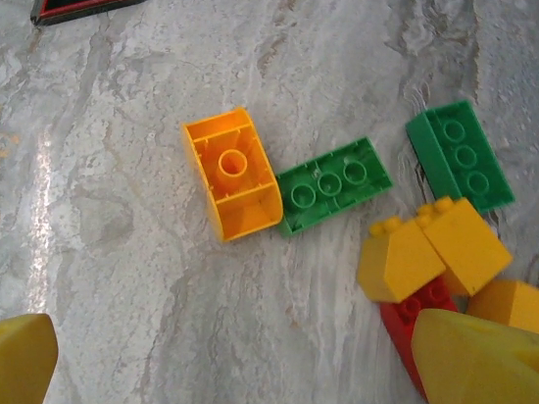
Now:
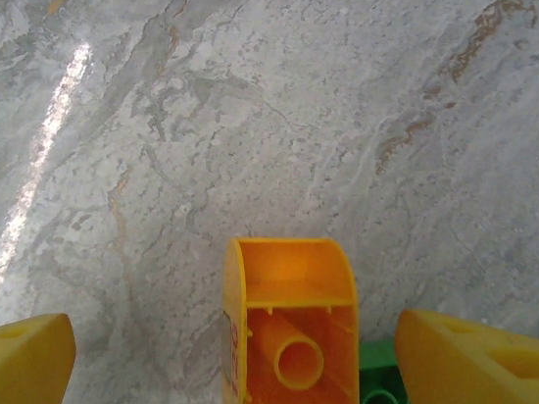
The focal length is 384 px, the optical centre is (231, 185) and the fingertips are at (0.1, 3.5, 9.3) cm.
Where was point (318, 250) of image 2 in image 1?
[231, 117]
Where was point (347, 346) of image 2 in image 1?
[256, 146]
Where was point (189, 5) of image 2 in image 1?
[112, 21]
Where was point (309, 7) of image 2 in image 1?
out of view
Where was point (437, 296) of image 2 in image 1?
[328, 135]
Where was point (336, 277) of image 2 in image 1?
[242, 121]
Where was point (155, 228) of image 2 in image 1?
[138, 151]
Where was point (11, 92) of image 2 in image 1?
[24, 104]
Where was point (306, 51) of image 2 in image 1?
[192, 23]
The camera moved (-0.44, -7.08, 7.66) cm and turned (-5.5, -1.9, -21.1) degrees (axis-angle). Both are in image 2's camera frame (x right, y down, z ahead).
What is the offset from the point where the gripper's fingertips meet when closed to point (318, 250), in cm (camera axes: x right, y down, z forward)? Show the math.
In image 1: (231, 117)
Lens distortion: small
Without the rotation = (231, 117) rotated by (5.5, 1.9, 21.1) degrees = (275, 86)
Parallax in y = 86 - 250 = -164 px
Pixels from centre = 86 - 185 = -99 px
Depth = (focal length * move down - pixels from centre * move ahead) / parallax = (384 * (-7.08) - (-99) * 7.66) / (-164) = (-2718.72 - (-758.34)) / (-164) = -1960.38 / (-164) = 12.0 cm
Right of the camera = (x - centre x) * depth / focal length = (318 - 231) * 12.0 / 384 = 2.7 cm
Down from the camera = (y - centre y) * depth / focal length = (250 - 185) * 12.0 / 384 = 2.0 cm
From the fingertips = (right, down, depth) - fingertips = (2.7, 2.0, 12.0) - (0.1, 3.5, 9.3) = (2.6, -1.5, 2.7) cm
Between the fingers? no
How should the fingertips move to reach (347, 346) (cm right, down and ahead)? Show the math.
In image 1: (256, 146)
Lens distortion: small
Without the rotation = (256, 146) rotated by (5.5, 1.9, 21.1) degrees = (288, 123)
Parallax in y = 123 - 346 = -223 px
Pixels from centre = 123 - 185 = -62 px
Depth = (focal length * move down - pixels from centre * move ahead) / parallax = (384 * (-7.08) - (-62) * 7.66) / (-223) = (-2718.72 - (-474.92)) / (-223) = -2243.8 / (-223) = 10.1 cm
Right of the camera = (x - centre x) * depth / focal length = (347 - 231) * 10.1 / 384 = 3.1 cm
Down from the camera = (y - centre y) * depth / focal length = (346 - 185) * 10.1 / 384 = 4.2 cm
From the fingertips = (right, down, depth) - fingertips = (3.1, 4.2, 10.1) - (0.1, 3.5, 9.3) = (3.0, 0.7, 0.8) cm
Between the fingers? maybe
